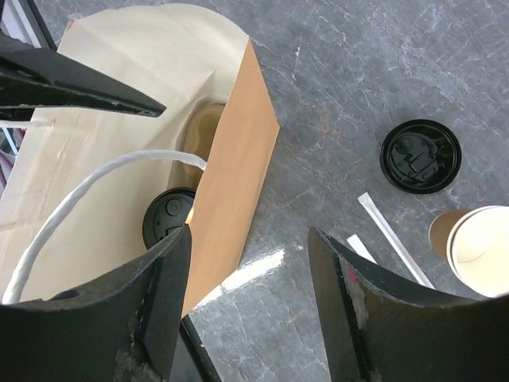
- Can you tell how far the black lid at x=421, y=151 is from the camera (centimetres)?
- 38.7 cm
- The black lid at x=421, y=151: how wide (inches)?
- 3.6 in
